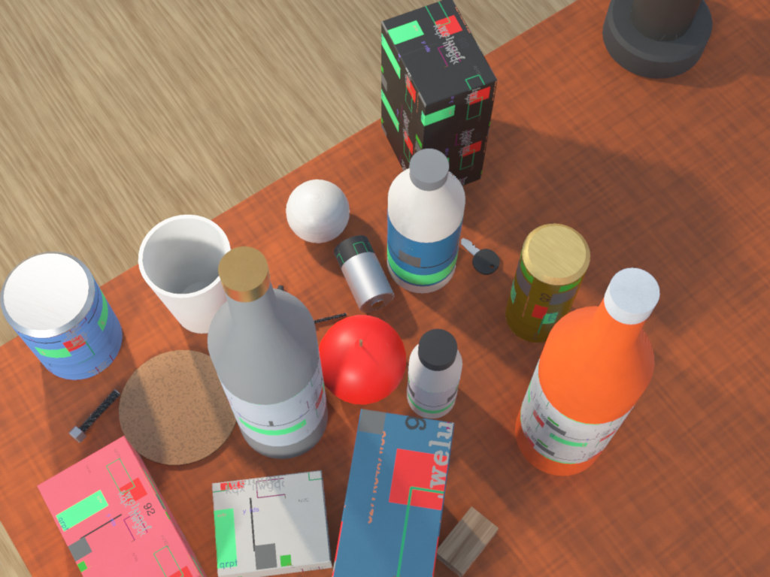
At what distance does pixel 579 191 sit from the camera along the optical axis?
1.029 meters

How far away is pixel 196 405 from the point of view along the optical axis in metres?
0.940

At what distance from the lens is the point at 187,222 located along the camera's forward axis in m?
0.903

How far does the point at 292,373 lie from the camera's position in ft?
2.479

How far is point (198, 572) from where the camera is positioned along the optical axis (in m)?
0.826

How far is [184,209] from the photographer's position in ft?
6.031

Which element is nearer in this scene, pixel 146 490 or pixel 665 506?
pixel 146 490

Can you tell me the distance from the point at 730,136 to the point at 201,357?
0.540 metres

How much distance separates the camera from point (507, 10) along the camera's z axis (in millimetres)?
2003

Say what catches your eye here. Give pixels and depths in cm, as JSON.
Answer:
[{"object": "cup", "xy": [186, 268], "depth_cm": 96.1}]

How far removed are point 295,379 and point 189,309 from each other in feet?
0.567

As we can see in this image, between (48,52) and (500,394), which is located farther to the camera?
(48,52)

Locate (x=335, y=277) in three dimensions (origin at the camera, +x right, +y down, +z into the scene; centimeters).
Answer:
(-4.4, -1.0, 99.3)

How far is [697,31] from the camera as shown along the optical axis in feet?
3.476

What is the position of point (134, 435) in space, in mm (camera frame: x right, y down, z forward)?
(-211, 124, 929)

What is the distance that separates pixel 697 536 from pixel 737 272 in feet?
0.807

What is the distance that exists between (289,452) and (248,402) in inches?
5.30

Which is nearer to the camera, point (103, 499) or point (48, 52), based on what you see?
point (103, 499)
